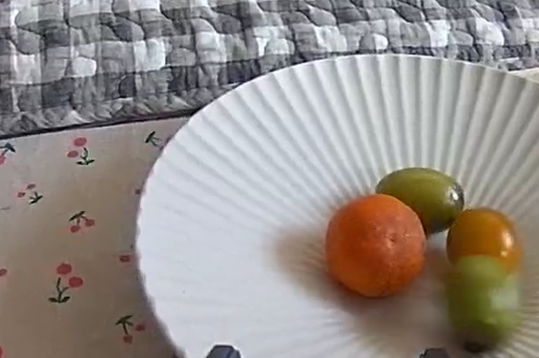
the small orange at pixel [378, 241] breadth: 36 mm
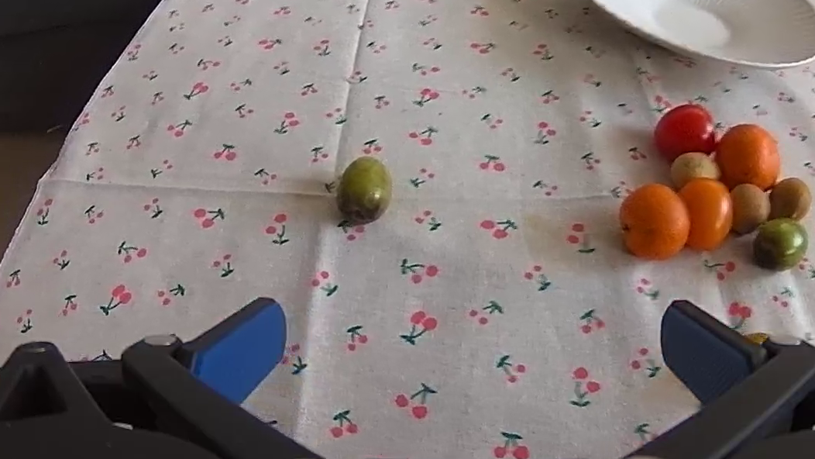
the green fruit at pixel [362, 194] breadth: 27 mm
